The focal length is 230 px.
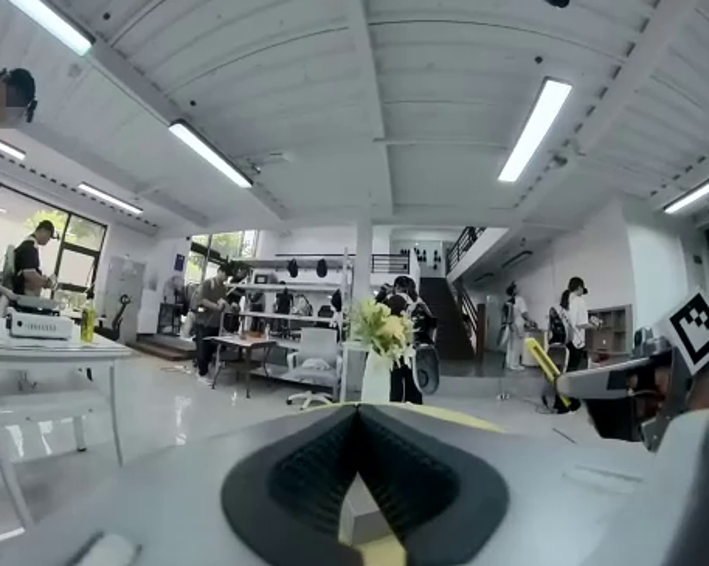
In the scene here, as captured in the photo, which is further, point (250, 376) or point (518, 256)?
point (518, 256)

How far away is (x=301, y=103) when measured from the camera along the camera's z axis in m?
1.959

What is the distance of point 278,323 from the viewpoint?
12.160ft

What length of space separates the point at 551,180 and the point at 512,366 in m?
3.449

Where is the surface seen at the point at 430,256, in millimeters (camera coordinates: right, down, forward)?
(1926, -681, 5760)

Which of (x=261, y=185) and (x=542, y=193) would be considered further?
(x=261, y=185)

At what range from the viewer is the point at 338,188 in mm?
3509

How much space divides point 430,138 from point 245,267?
331.1cm

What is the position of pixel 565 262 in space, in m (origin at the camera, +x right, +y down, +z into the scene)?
(4.252, -0.452, 3.767)

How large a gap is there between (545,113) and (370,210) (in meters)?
2.925

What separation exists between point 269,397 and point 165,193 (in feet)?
13.002

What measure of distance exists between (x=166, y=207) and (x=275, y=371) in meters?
3.628

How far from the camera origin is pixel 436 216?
3750 mm

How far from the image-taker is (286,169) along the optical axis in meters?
3.062

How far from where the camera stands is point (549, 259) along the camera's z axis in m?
4.283

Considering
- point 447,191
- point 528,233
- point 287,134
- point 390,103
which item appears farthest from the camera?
point 528,233

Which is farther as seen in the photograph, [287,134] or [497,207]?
[497,207]

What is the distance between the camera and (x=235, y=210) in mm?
4256

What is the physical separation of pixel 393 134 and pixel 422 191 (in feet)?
4.201

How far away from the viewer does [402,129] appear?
2.240 m

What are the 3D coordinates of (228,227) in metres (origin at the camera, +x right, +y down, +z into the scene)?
(-2.616, -1.182, 4.513)

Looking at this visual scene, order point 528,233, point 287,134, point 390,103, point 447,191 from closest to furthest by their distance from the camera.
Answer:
1. point 390,103
2. point 287,134
3. point 447,191
4. point 528,233

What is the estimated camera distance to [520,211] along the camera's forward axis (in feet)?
10.962
